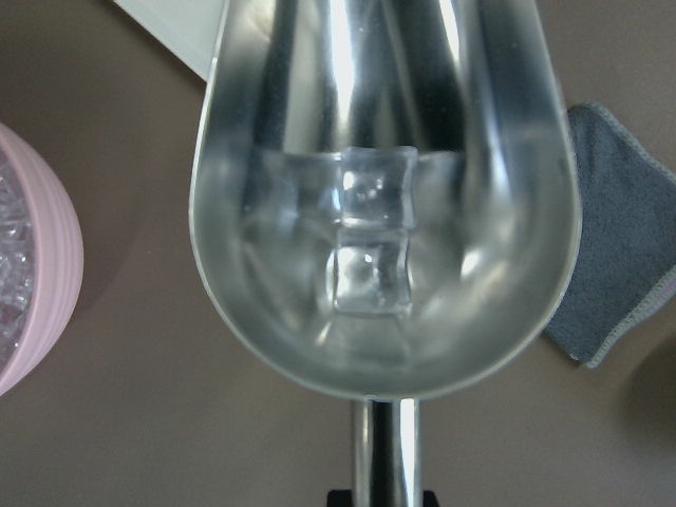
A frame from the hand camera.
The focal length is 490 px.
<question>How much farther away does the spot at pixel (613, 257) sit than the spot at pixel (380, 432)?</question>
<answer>201 mm</answer>
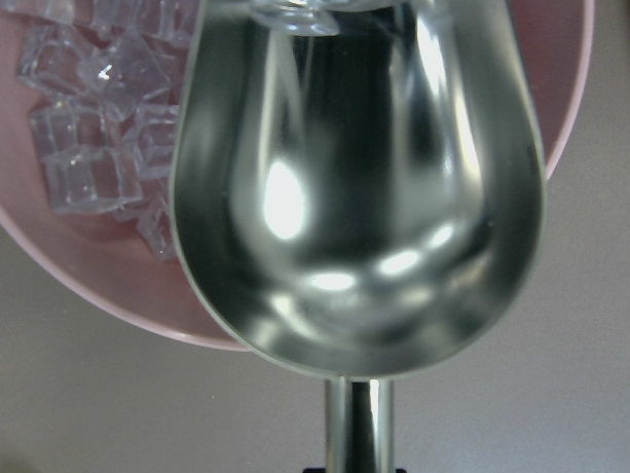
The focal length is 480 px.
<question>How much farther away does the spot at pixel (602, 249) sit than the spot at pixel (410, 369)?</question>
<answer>153 mm</answer>
